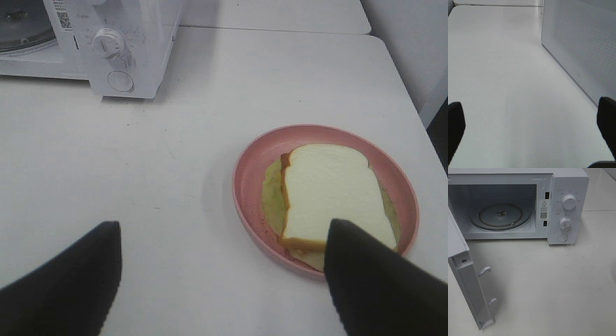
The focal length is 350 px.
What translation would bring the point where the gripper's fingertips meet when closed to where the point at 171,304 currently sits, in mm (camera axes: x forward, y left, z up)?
(224, 52, -116)

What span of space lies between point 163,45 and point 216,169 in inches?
9.07

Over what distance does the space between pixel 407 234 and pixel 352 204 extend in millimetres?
69

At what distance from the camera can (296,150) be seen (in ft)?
1.36

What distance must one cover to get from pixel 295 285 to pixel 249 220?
84mm

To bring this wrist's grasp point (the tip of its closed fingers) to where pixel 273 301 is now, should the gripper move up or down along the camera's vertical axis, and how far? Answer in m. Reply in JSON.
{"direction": "down", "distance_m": 0.114}

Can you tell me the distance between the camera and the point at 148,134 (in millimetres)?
500

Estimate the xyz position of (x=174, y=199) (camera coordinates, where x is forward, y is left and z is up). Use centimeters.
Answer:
(42.7, 6.1, -5.5)

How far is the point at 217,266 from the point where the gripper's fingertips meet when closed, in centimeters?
26.5

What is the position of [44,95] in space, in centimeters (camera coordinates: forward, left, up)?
(54.8, 27.9, 9.0)

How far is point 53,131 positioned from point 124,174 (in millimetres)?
137

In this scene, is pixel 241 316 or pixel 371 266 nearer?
pixel 371 266

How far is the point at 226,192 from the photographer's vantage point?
0.43 m

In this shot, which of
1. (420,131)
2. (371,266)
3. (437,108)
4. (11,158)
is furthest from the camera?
(437,108)

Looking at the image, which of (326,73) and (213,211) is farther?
(326,73)

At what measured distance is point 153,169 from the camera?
458 millimetres

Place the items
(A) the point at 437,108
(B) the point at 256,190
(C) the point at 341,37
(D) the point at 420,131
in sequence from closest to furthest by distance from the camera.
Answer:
(B) the point at 256,190 < (D) the point at 420,131 < (A) the point at 437,108 < (C) the point at 341,37

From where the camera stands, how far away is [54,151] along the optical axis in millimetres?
475

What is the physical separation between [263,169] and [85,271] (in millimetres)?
367

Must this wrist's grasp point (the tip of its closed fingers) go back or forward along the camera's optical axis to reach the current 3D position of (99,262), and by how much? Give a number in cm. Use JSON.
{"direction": "back", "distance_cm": 2.2}

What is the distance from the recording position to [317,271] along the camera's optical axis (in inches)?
13.63

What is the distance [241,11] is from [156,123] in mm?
369

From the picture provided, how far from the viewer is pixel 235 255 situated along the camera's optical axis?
379 millimetres

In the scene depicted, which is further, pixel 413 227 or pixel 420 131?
pixel 420 131

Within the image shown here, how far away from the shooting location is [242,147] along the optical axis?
1.592ft

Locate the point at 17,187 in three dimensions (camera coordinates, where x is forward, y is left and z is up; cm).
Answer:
(43.5, 25.3, -4.0)

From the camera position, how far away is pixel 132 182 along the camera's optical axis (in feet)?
1.45
